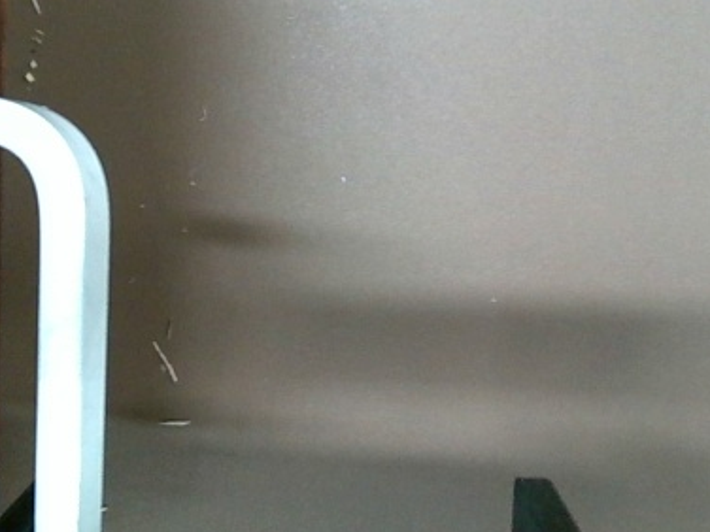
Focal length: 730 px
Query: In camera terms, does the TCP go up or down to point at the handle bar at (68, 361)?
Result: up
Query: Tell me the sideways distance I'd have to cover to line up with the handle bar at (68, 361).
Result: 0.034 m left
